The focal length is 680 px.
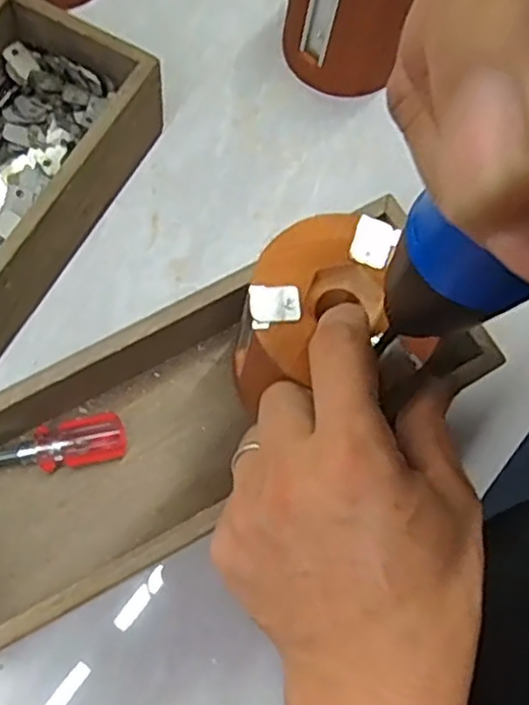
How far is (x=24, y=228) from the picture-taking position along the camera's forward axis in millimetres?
324

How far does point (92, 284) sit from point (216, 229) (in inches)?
3.16

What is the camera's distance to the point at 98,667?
32.6 centimetres

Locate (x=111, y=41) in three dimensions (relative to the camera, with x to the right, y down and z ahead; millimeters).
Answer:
(-85, -167, 367)

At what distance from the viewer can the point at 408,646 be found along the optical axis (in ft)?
0.70

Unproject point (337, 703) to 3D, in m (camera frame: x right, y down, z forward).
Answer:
(0.022, 0.113, 0.219)

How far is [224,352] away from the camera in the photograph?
14.75 inches

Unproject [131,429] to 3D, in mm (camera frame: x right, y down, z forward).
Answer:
(-74, 42, 359)

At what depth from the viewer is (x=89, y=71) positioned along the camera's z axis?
1.262 feet

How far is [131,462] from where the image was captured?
35.2cm

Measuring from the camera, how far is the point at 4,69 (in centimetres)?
38.8

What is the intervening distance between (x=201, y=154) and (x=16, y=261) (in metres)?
0.15

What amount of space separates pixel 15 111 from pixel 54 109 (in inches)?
0.91

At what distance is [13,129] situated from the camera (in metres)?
0.39

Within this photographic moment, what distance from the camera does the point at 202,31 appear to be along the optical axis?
45.9cm

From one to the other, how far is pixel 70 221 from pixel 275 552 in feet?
0.70
